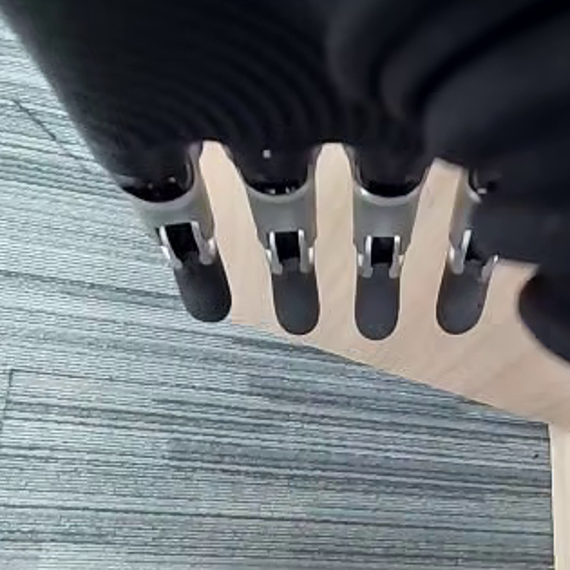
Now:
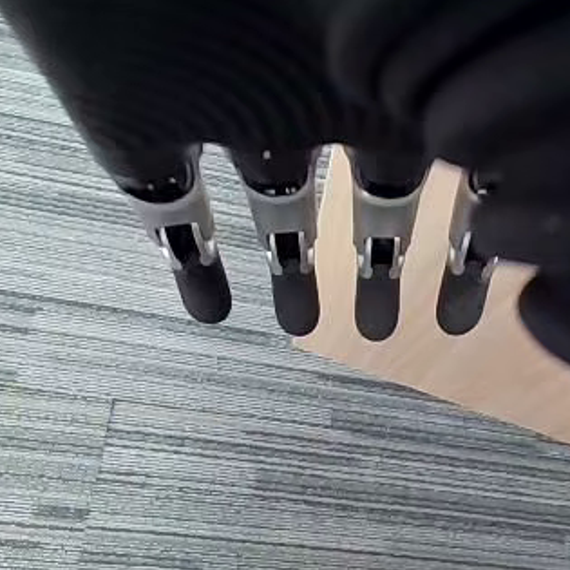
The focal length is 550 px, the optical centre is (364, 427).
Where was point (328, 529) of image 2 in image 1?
[247, 497]
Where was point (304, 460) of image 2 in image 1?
[221, 428]
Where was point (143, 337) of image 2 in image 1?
[42, 302]
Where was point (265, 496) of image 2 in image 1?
[180, 466]
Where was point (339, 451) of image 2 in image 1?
[257, 418]
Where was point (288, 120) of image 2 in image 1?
on the gripper
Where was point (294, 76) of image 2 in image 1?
on the gripper
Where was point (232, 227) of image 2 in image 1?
hidden
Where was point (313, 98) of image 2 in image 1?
on the gripper
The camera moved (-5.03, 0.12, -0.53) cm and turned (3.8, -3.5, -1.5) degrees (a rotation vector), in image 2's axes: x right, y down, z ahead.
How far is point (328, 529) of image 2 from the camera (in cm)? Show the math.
Match in image 1: (247, 497)
Lens distortion: small
Corrected for the turn = (247, 497) rotated by (-3.8, 3.5, 1.5) degrees = (278, 531)
Disparity in x = 278 - 328 = -50 px
Pixels from centre = 278 - 364 = -86 px
Depth = (focal length * move right - pixels from centre * move ahead) / disparity = (550 * (-5.03) - (-86) * (-0.53)) / (-50) = (-2766.5 - 45.58) / (-50) = -2812.08 / (-50) = 56.2 cm
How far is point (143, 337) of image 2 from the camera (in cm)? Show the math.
Match in image 1: (42, 302)
Lens distortion: small
Corrected for the turn = (42, 302) rotated by (-3.8, 3.5, 1.5) degrees = (92, 336)
Disparity in x = 92 - 143 = -51 px
Pixels from centre = 92 - 364 = -272 px
Depth = (focal length * move right - pixels from centre * move ahead) / disparity = (550 * (-5.03) - (-272) * (-0.53)) / (-51) = (-2766.5 - 144.16) / (-51) = -2910.66 / (-51) = 57.1 cm
